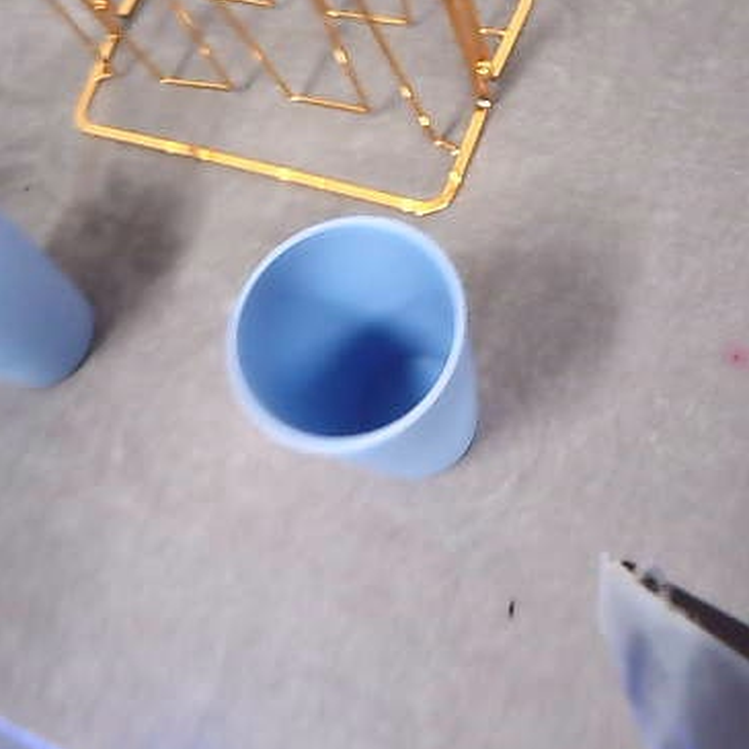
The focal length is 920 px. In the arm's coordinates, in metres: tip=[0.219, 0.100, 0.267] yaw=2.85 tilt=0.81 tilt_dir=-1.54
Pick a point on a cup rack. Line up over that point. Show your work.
Cup rack: at (251, 161)
Going straight down, the gripper lands at: (505, 704)
Error right in the picture ≈ -0.108 m
Error up in the picture ≈ 0.263 m
Picture right, in the arm's axes = (cos(yaw), sin(yaw)) = (cos(2.85), sin(2.85)) = (-0.958, 0.287)
Picture up, in the arm's axes = (-sin(yaw), cos(yaw)) = (-0.287, -0.958)
Move = error right × picture right + error up × picture up = -0.108 × (-0.958, 0.287) + 0.263 × (-0.287, -0.958) = (0.028, -0.283) m
New position = tip + move = (0.219, 0.100) + (0.028, -0.283) = (0.247, -0.183) m
Length of the move = √(0.028² + (-0.283)²) = 0.284 m
Lined up to begin with (within 0.02 m)? 0.284 ≥ 0.02, so no
